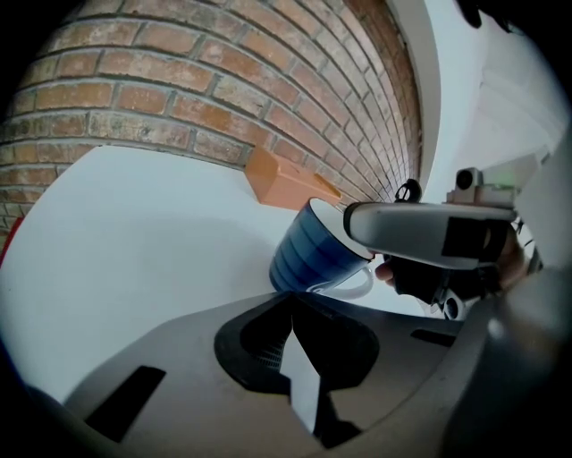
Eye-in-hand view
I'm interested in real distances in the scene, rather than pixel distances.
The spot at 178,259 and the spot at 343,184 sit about 63.3 centimeters from each other.
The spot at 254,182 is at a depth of 27.6 centimeters.
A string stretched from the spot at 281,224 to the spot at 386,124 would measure 62.1 centimeters.
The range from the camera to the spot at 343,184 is 57.6 centimeters.
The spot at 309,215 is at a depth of 9.8 centimeters.
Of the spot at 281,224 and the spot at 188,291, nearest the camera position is the spot at 188,291.
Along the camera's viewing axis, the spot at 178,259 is 10.6 centimeters out.
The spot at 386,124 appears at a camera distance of 40.8 centimeters.
